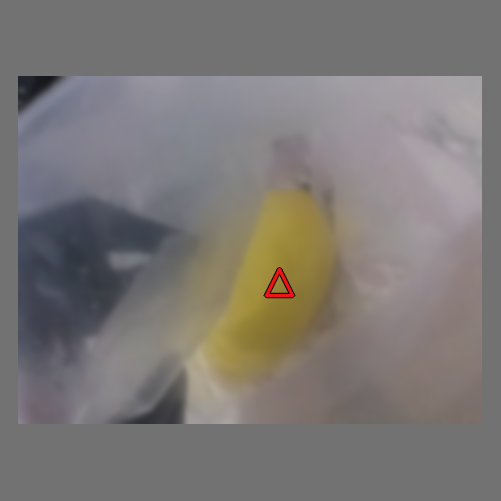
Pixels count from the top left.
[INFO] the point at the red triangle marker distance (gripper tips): 1.9 in
